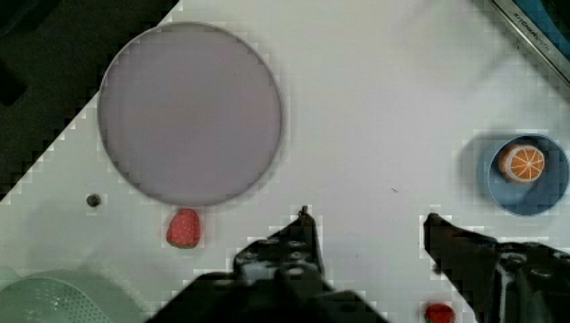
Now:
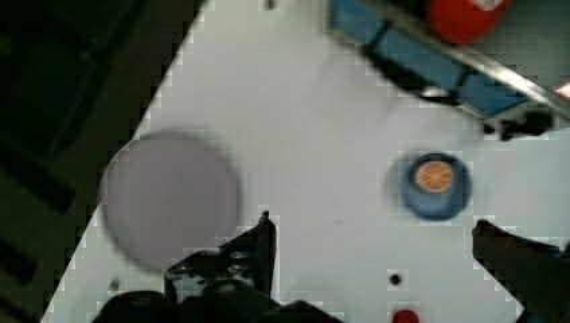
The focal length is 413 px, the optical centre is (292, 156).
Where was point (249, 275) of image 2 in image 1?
on the gripper
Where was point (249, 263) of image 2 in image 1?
on the gripper
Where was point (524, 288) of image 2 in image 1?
on the gripper
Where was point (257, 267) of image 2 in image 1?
on the gripper
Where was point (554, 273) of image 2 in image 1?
on the gripper
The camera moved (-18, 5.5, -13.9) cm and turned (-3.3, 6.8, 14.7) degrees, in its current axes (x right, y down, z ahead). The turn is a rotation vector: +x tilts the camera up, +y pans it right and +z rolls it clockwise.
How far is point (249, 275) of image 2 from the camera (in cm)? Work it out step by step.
Match in image 1: it moves with the camera, so can't triangulate
Depth ≈ 11.1 cm
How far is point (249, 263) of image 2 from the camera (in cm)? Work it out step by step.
Match in image 1: it moves with the camera, so can't triangulate
Depth ≈ 11.8 cm
